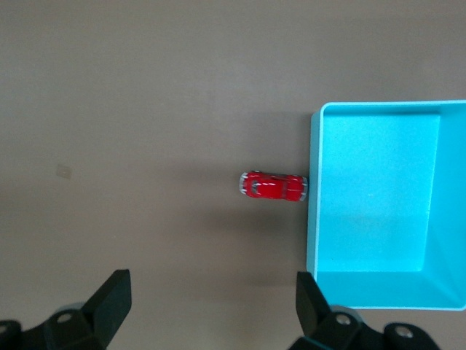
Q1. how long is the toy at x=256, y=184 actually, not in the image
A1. 4.6in

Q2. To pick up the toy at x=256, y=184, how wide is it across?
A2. 1.7in

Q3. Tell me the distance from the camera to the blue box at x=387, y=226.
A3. 20.4in

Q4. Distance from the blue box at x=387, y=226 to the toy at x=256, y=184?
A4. 10.3in

